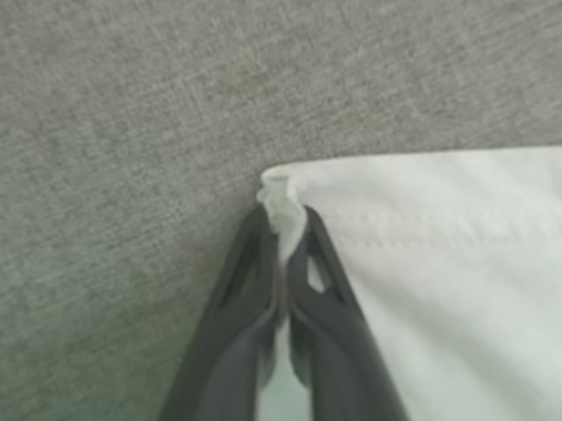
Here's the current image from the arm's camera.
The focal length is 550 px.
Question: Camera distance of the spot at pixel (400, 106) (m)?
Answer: 0.086m

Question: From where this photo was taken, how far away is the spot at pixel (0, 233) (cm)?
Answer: 7.8cm

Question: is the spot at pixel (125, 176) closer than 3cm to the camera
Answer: no

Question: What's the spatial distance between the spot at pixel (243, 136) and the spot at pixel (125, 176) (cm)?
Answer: 1.9cm

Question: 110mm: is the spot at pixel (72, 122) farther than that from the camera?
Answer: no

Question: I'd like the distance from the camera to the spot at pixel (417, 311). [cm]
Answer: 9.0cm

